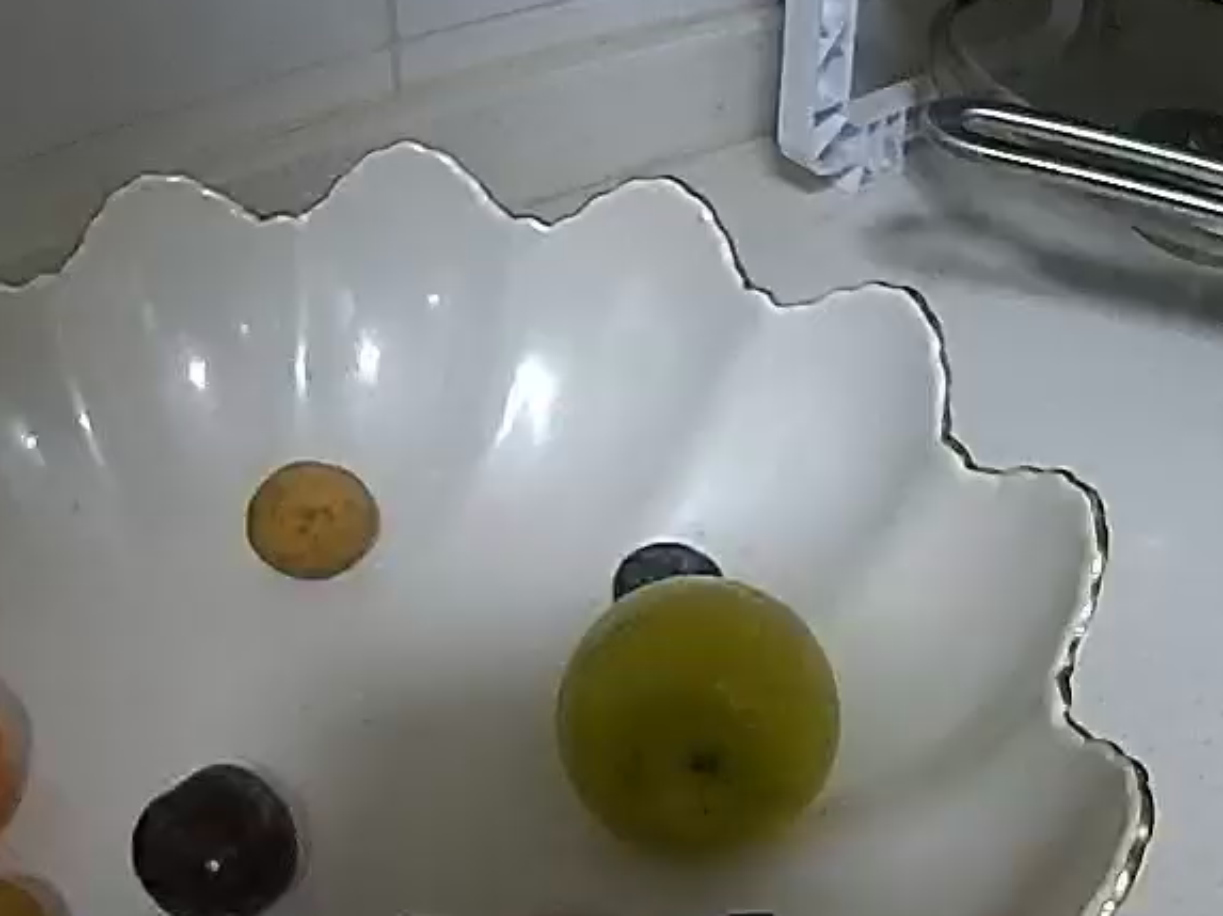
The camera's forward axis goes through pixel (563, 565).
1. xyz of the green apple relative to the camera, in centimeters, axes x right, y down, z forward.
1.7, 1.6, 20.9
